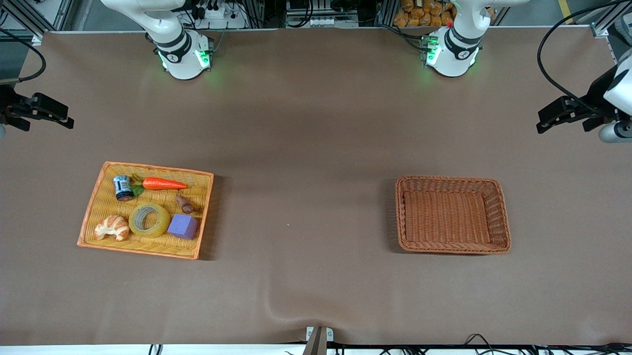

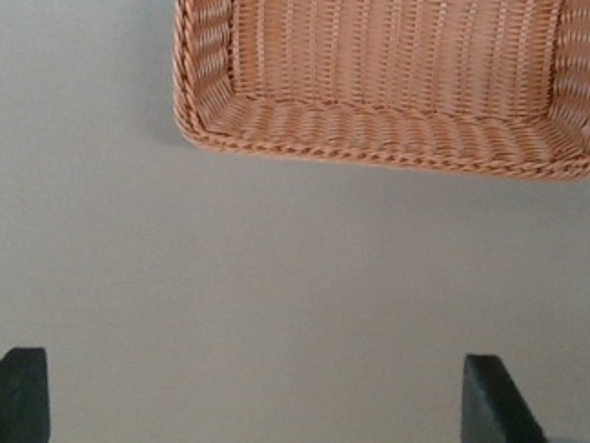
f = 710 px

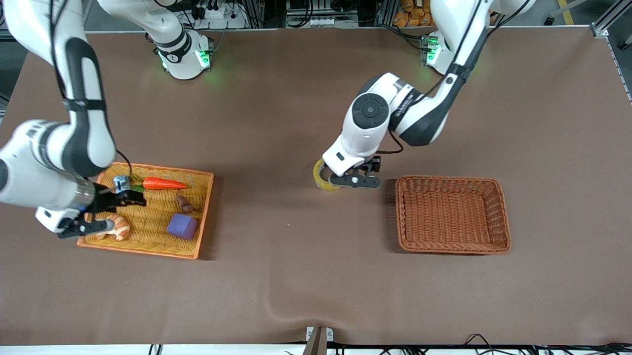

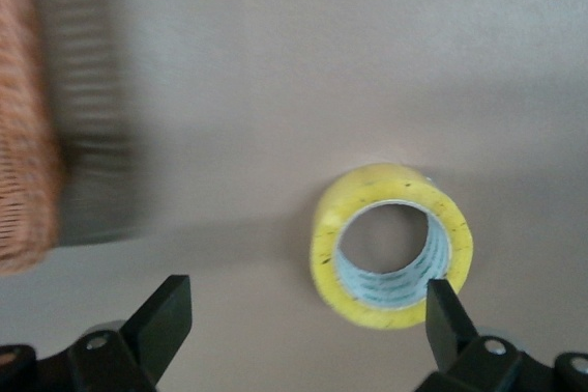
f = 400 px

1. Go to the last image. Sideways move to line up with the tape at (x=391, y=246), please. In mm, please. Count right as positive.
+56
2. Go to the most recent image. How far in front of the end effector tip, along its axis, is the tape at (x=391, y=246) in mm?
157
